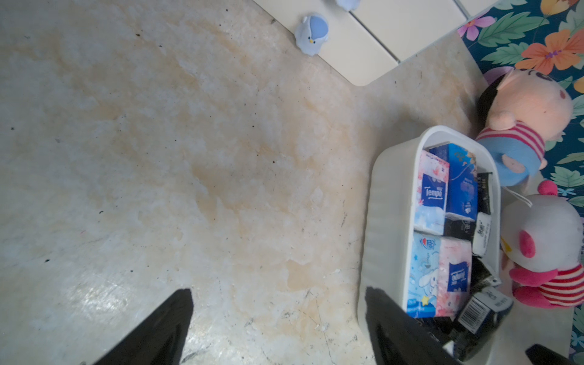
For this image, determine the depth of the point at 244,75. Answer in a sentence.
I'd say 196 millimeters.
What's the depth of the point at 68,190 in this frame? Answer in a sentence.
Its depth is about 141 millimeters.
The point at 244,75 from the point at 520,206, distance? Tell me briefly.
Straight line: 466 millimeters.
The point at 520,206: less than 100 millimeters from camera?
no
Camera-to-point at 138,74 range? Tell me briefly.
Close to 162 millimeters.
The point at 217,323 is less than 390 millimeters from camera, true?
yes
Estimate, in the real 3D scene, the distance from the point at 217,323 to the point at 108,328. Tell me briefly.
Approximately 77 millimeters.
